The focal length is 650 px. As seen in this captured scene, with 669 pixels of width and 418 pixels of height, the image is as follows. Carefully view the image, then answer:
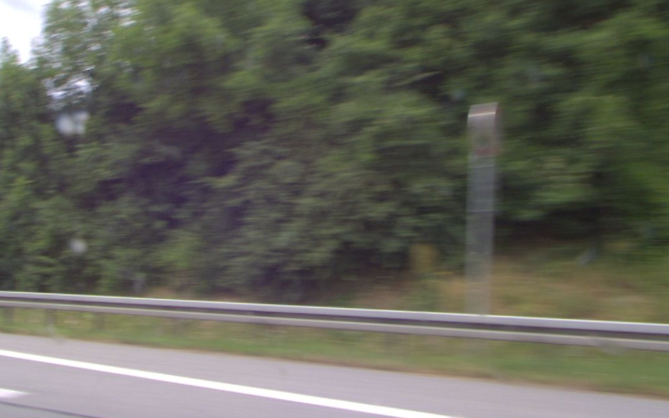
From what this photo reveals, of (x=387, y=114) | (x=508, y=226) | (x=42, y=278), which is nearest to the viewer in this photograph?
(x=387, y=114)

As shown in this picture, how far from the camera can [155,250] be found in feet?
53.6

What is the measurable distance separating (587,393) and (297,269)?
21.6 ft

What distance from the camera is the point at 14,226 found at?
17282 mm

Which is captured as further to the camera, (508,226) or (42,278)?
(42,278)

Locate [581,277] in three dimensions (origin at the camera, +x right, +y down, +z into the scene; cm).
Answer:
(456, 126, 1308)

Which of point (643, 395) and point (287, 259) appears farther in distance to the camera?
point (287, 259)

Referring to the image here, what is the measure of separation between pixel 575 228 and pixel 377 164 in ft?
13.4

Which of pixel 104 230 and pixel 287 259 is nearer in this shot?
pixel 287 259

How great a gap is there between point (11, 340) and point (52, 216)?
5653mm

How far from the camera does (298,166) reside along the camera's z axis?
14693 millimetres

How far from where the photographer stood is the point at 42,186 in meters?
17.7

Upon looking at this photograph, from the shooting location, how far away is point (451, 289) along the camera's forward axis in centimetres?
1355

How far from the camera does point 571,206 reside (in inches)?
524

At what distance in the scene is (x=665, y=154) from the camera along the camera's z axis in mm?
13505

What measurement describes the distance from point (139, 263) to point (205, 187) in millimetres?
2570

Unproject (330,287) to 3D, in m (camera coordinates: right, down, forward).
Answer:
(-0.12, 1.70, 14.75)

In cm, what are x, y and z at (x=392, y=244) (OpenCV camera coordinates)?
(124, 76, 1484)

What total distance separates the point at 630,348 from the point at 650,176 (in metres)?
5.61

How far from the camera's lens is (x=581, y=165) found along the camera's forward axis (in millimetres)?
13190

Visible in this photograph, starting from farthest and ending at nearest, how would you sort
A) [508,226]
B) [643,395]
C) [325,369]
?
[508,226] > [325,369] > [643,395]

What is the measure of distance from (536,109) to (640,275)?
11.8ft

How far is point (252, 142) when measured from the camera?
15.3 meters
